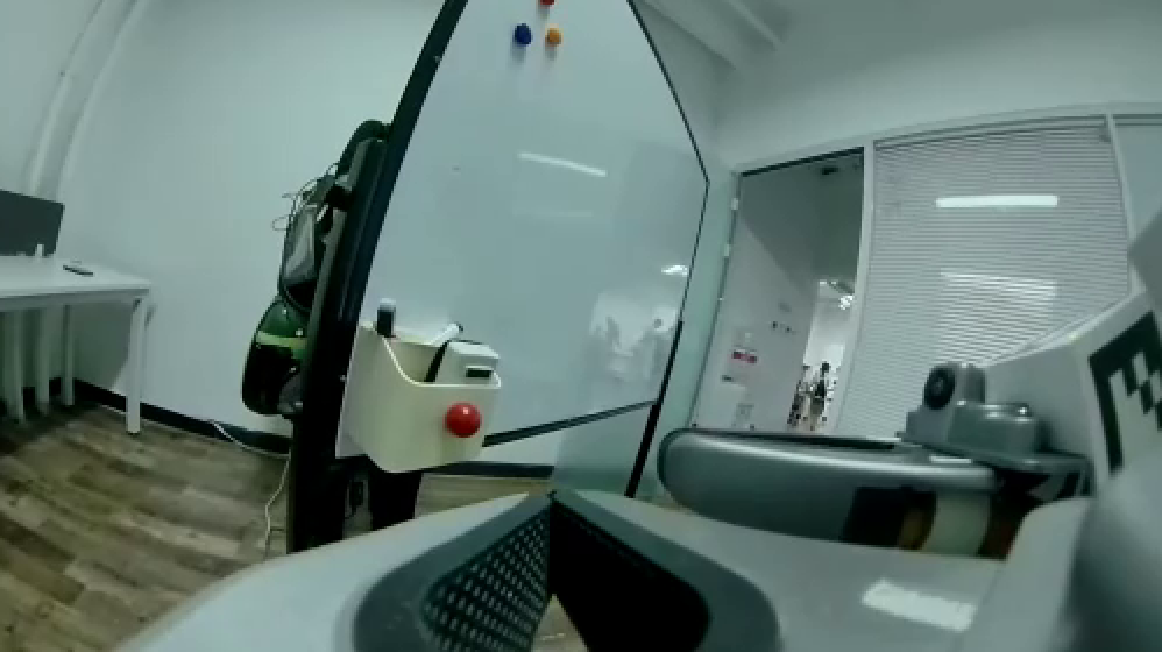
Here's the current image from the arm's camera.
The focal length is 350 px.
Q: How much distance separates the camera from the box? Answer in a sentence.
A: It's 26.4 cm away.
Q: With the gripper opened to 30 cm, will the box fit between the fingers? Yes or no?
A: yes
